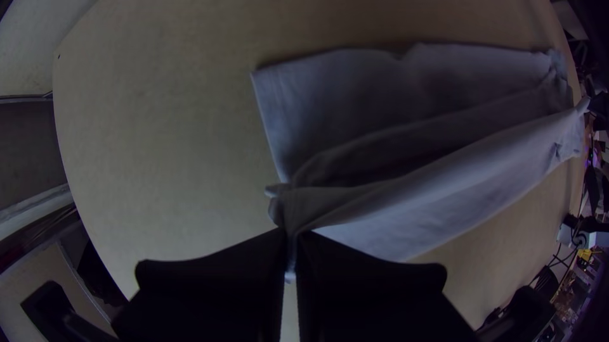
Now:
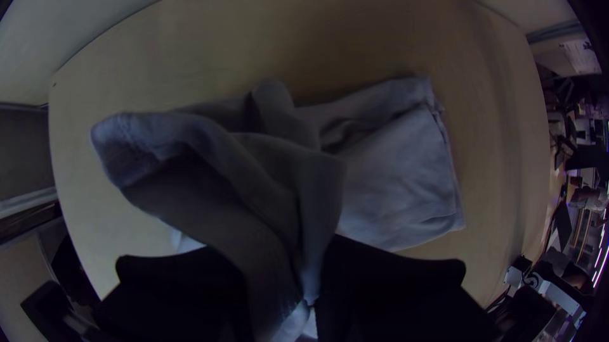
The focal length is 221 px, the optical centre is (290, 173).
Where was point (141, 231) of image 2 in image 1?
[187, 208]
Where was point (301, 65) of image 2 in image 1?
out of view
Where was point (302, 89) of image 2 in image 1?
[392, 8]
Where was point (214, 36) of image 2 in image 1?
out of view
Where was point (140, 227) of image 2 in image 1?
[185, 202]
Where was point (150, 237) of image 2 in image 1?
[202, 215]
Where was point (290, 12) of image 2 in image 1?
out of view
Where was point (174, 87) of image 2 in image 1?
[228, 5]
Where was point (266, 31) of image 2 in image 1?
out of view
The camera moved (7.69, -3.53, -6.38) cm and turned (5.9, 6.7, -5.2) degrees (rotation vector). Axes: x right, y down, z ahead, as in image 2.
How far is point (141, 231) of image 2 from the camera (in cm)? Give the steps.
Same point in image 1: (187, 208)
Lens distortion: too large to triangulate
Depth by eye ≈ 23.0 cm
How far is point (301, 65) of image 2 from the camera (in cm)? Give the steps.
Same point in image 1: out of view, so can't triangulate
Depth by eye ≈ 23.1 cm
